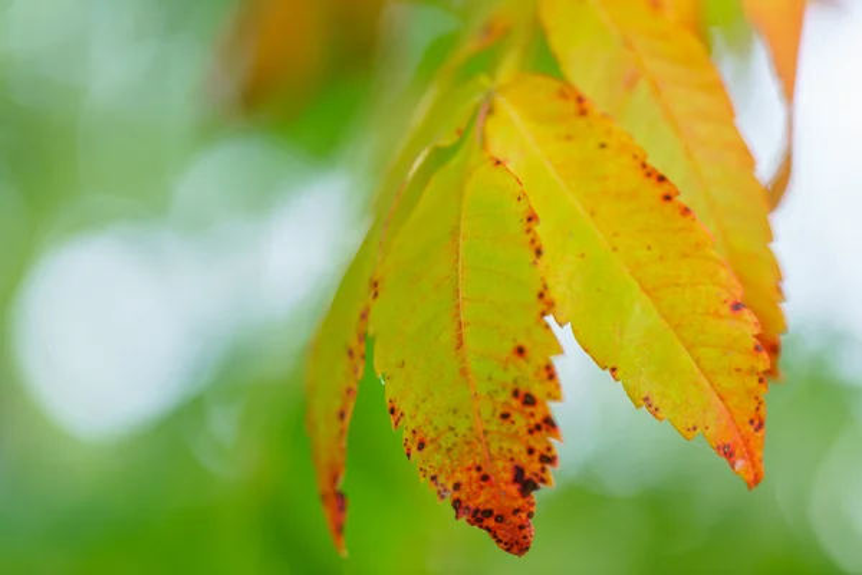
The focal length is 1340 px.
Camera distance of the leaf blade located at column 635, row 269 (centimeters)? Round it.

That's 20cm.

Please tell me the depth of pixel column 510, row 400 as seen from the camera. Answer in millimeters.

194mm.

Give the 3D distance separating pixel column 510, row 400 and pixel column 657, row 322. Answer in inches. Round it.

Just about 1in.

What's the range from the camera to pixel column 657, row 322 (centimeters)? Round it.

Estimated at 20cm.

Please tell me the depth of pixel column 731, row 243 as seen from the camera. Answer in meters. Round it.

0.22m, roughly.

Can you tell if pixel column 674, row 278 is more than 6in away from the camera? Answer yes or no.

yes

